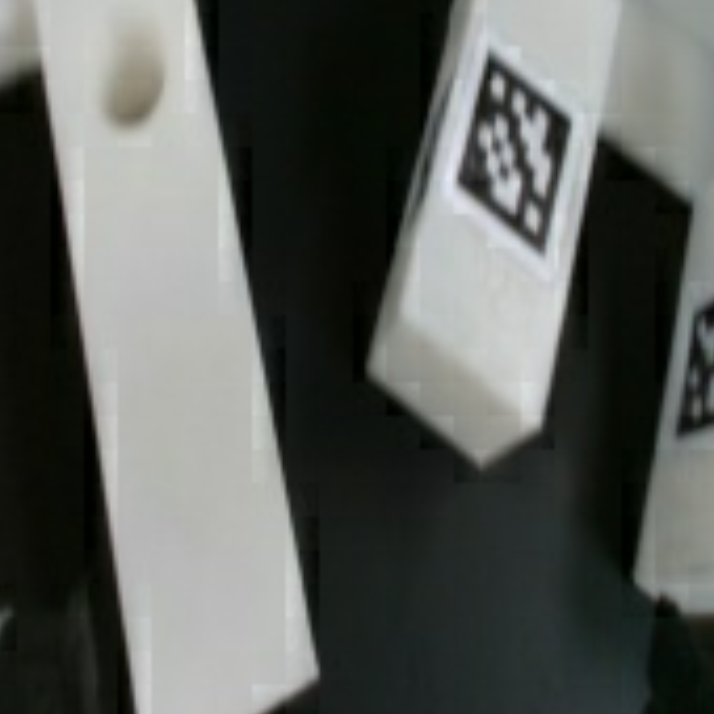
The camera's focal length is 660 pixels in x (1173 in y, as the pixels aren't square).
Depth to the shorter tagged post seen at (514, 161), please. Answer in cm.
That's 14.2 cm.
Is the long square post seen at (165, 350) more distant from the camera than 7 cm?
Yes.
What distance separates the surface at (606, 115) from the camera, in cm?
It's 17.6 cm away.
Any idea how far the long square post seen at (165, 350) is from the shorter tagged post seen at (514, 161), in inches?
About 3.0 in apart.
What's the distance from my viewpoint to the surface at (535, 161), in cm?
It's roughly 14.3 cm from the lens.
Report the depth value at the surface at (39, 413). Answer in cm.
The surface at (39, 413) sits about 14.3 cm away.
